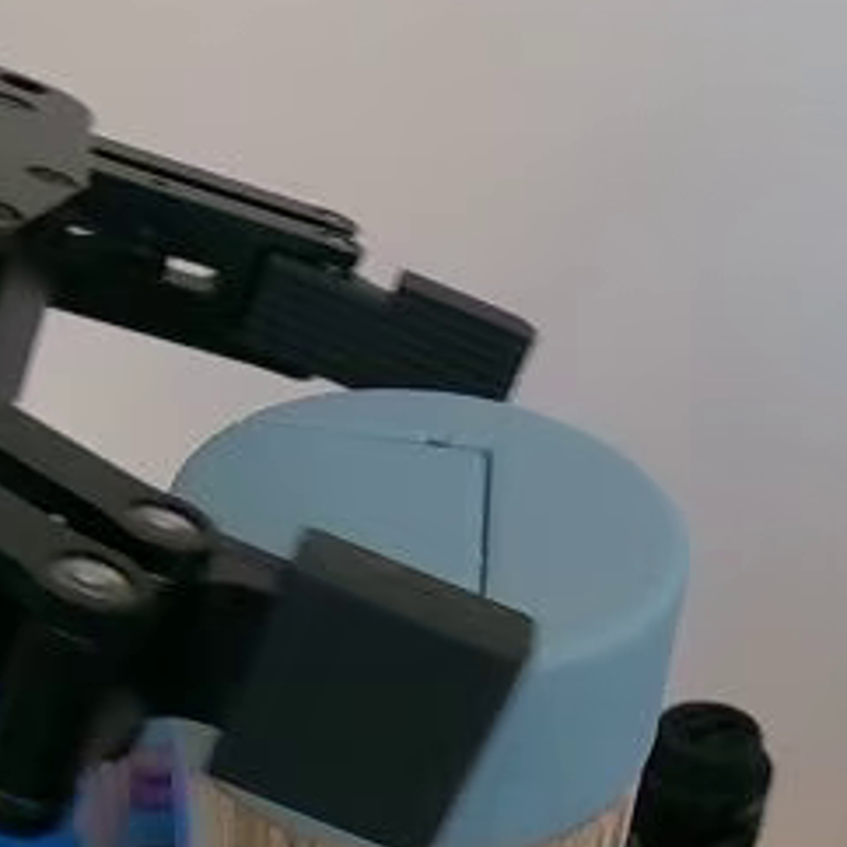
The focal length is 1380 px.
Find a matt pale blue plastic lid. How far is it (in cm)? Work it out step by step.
Position in the image: (505, 502)
Opposite edges: (350, 392), (630, 786)
Apparent size = sqrt((630 - 350)**2 + (786 - 392)**2) = 483 px
Physical size ~ 4.4 cm
Depth = focal length * physical size / apparent size = 1380 * 4.4 / 483 = 12.6 cm
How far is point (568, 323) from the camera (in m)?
0.532
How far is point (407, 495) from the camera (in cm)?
11.9
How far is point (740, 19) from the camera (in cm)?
46.4
